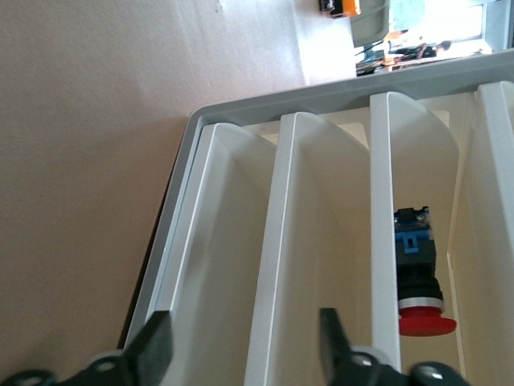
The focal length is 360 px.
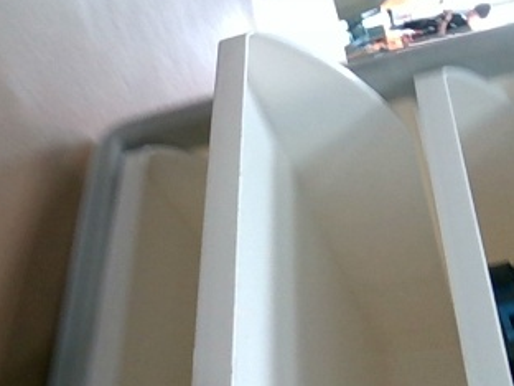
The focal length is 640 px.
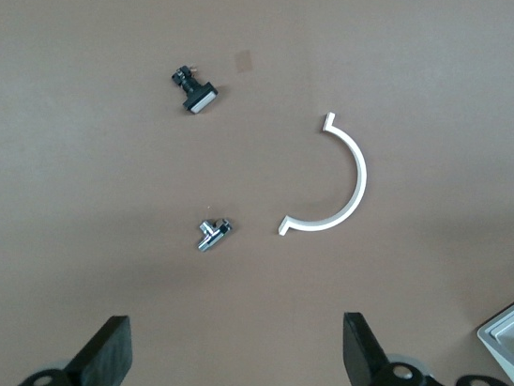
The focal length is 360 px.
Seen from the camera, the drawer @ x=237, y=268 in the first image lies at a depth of 30.4 cm.
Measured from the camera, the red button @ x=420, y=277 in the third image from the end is 22.0 cm away.
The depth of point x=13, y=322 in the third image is 59.9 cm.
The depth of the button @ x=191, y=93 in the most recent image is 52.1 cm.
